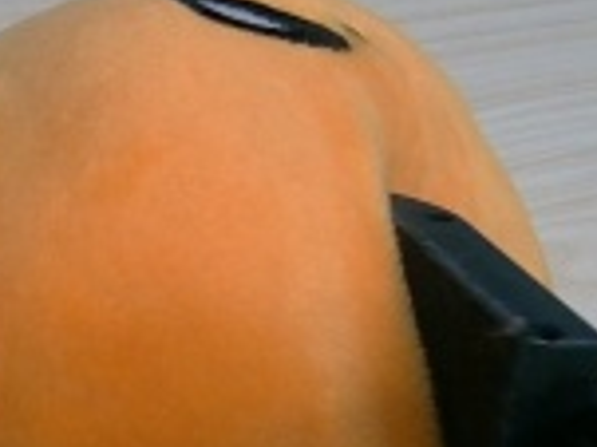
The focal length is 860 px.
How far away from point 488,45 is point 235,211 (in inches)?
10.40

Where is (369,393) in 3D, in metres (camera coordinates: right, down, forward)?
(0.006, 0.016, 0.085)

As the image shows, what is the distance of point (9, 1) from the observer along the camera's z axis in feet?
0.982

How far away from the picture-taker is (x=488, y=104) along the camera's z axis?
0.999 feet

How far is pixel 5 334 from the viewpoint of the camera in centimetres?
7.9

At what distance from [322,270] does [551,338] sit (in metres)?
0.021

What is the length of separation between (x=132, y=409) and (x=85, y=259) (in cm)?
1.5

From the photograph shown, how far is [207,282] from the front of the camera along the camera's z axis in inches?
3.27

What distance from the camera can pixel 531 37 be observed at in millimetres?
342

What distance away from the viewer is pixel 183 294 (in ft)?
0.269

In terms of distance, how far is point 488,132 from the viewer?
0.961 feet

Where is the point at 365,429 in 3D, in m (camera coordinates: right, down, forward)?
(0.006, 0.019, 0.084)

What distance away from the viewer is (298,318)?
3.33 inches

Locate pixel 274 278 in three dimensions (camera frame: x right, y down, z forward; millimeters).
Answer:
(-3, 5, 85)

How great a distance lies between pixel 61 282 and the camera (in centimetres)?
8.1
